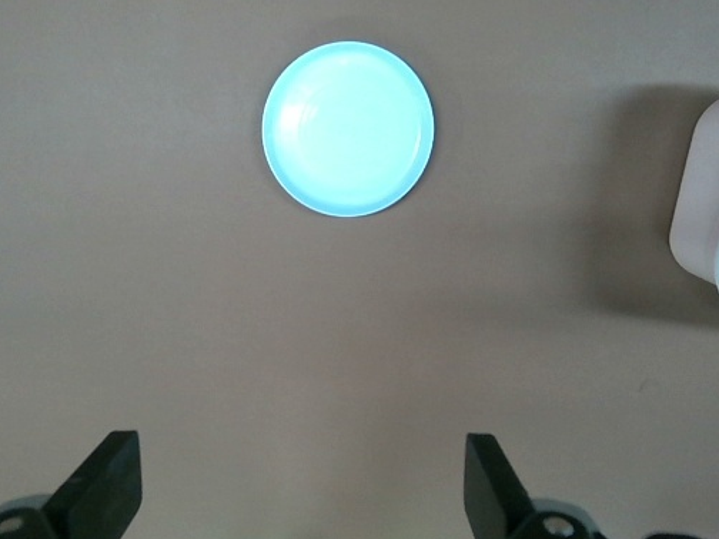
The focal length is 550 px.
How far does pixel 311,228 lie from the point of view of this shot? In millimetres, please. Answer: about 632 mm
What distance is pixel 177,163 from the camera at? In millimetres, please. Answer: about 620 mm
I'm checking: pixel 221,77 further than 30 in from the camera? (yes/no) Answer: no
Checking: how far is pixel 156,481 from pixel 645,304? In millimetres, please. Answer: about 633 mm
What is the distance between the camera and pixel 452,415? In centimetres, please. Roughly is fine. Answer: about 67 cm
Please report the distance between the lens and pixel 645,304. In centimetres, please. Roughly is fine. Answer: about 64 cm
